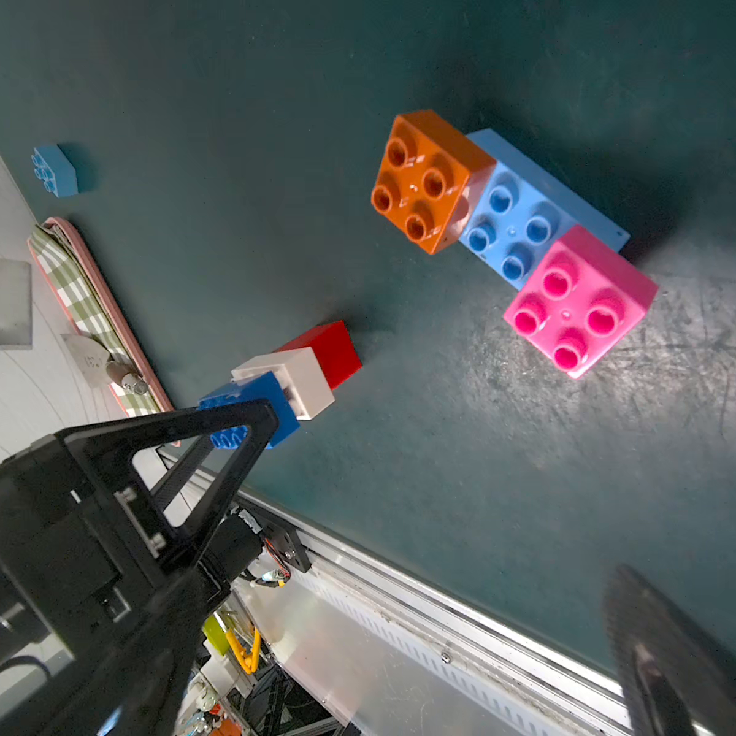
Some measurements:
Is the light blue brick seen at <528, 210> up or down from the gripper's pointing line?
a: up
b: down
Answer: a
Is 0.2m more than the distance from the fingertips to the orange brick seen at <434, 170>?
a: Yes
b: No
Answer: a
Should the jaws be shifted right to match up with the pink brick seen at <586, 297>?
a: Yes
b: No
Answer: a
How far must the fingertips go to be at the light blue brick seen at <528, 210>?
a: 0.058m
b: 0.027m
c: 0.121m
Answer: c
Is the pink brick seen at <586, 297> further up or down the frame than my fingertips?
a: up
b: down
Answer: a
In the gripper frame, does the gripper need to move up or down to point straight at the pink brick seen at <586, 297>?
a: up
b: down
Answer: a
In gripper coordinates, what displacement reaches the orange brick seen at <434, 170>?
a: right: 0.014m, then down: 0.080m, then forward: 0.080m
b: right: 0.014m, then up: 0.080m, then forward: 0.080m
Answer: b
